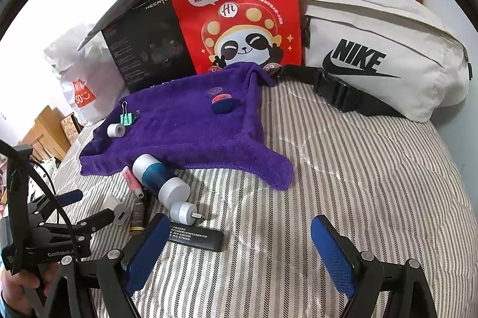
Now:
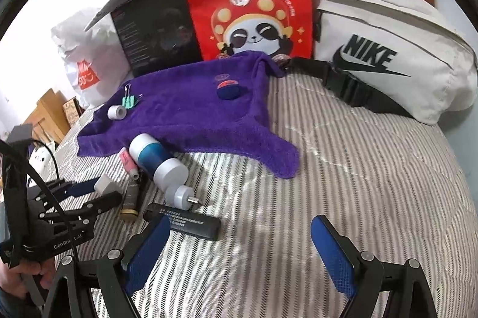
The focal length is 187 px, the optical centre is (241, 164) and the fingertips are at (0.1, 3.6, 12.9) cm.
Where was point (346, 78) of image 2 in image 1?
[336, 85]
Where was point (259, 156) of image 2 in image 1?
[255, 170]
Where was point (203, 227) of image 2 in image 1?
[207, 240]
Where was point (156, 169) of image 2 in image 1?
[160, 189]
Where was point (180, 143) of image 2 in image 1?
[179, 161]
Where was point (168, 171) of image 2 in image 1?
[171, 190]
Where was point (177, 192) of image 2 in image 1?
[182, 209]
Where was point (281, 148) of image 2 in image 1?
[276, 162]
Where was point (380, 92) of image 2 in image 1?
[370, 95]
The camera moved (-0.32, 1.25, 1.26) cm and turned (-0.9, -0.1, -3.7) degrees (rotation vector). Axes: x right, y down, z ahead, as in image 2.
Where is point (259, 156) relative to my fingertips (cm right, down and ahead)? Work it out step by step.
In image 1: (255, 170)
Lens distortion: small
Corrected for the turn = (255, 170) rotated by (0.9, 0.1, 3.7) degrees = (255, 168)
Parallax in y = 168 - 156 = 12 px
Pixels from centre = 168 - 164 = 4 px
Depth = (focal length × move down - pixels from centre × move ahead) / parallax = (187 × 1.25 - 4 × 1.26) / 12 = (233.75 - 5.04) / 12 = 228.71 / 12 = 19.1 cm
Right of the camera = (x - centre x) × depth / focal length = (259 - 241) × 19.1 / 187 = 1.8 cm
Down from the camera = (y - centre y) × depth / focal length = (156 - 164) × 19.1 / 187 = -0.8 cm
From the fingertips = (right, down, depth) - fingertips = (1.8, -0.8, 19.1) - (0.1, 3.6, 12.9) = (1.7, -4.4, 6.2) cm
Would the fingertips close on that exact spot? no
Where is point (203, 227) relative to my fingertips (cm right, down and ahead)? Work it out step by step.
In image 1: (207, 240)
Lens distortion: small
Corrected for the turn = (207, 240) rotated by (0.9, 0.1, 3.7) degrees = (203, 234)
Parallax in y = 234 - 227 = 7 px, too small to triangulate
Depth by eye ≈ 14.9 cm
Right of the camera ≈ -3.2 cm
Down from the camera ≈ 5.3 cm
From the fingertips = (right, down, depth) - fingertips = (-3.2, 5.3, 14.9) - (0.1, 3.6, 12.9) = (-3.3, 1.7, 2.0) cm
Would the fingertips close on that exact spot? no
